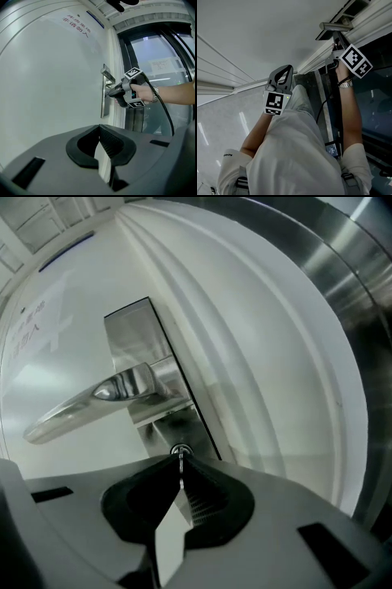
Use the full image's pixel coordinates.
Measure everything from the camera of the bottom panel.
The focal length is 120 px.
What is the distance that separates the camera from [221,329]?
104 mm

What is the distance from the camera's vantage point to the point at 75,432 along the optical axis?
114 mm

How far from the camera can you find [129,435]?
0.12 m

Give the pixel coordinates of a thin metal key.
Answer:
(180, 462)

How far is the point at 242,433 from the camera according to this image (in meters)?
0.10

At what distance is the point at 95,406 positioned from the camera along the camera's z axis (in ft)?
0.19

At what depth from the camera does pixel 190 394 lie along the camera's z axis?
118 millimetres

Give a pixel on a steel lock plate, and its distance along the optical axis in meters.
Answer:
(138, 333), 0.123 meters

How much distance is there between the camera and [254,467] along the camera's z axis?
0.10 metres

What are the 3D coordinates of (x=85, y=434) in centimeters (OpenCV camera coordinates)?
(-13.9, 5.4, 11.5)

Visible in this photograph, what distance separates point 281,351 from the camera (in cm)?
9.5

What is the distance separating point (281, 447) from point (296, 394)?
4.9cm

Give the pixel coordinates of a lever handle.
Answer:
(95, 400)

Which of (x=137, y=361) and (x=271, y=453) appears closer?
(x=271, y=453)

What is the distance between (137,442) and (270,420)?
0.442ft

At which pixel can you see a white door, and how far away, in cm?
[75, 342], 12.3 cm

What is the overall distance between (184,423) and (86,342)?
0.17 metres

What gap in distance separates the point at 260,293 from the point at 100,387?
0.518 feet

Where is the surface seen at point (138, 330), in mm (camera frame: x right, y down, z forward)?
(-65, -73, 124)

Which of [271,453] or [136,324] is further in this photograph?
[136,324]
